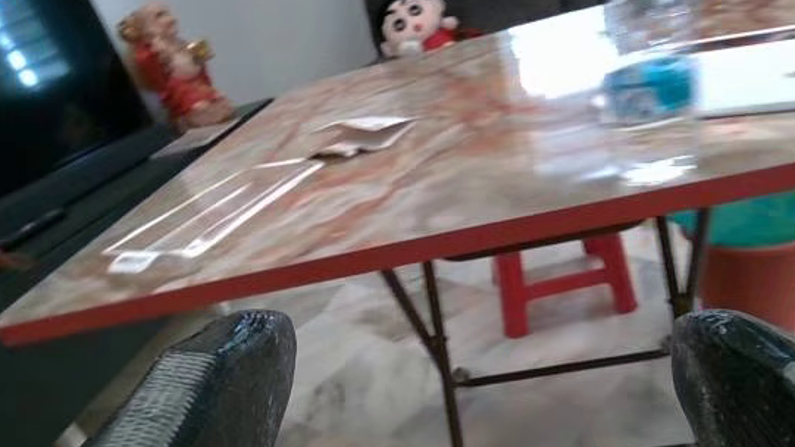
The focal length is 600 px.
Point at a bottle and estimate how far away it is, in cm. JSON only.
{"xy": [650, 80], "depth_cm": 36.1}
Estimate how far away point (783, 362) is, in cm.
7.3
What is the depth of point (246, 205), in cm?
54.3
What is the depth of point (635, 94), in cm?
37.0
